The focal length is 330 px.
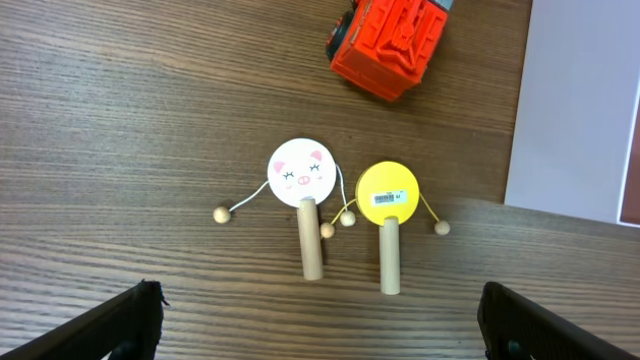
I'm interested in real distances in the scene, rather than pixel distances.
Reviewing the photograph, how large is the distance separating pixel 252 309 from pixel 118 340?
182 millimetres

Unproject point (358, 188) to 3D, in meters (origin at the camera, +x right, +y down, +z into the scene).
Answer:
(0.029, 0.007, 0.248)

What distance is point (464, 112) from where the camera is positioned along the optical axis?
0.891 ft

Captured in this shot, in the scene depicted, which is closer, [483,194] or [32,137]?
[32,137]

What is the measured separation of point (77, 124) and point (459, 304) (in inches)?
12.65

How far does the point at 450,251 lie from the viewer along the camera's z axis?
277 millimetres

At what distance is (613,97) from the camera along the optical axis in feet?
0.67

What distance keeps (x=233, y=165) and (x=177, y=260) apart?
79mm

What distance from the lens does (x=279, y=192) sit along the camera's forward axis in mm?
234

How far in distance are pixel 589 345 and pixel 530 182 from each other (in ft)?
0.76

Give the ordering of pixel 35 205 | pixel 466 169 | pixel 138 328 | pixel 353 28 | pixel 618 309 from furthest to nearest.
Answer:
pixel 618 309
pixel 466 169
pixel 35 205
pixel 353 28
pixel 138 328

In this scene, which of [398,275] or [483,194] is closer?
[398,275]

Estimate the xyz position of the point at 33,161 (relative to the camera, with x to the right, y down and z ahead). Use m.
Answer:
(-0.186, -0.012, 0.213)

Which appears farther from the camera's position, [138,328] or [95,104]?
[95,104]

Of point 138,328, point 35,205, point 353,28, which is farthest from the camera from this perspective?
point 35,205

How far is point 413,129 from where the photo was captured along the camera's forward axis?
26.3cm

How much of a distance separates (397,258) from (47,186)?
9.74 inches

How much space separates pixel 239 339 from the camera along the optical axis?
0.809 ft

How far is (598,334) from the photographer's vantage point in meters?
0.32

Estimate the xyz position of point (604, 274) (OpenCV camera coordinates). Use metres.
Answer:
(0.275, 0.091, 0.312)

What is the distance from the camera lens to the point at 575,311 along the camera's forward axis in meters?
0.31

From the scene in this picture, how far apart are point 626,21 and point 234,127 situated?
10.37 inches

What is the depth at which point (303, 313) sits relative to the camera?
0.26 m
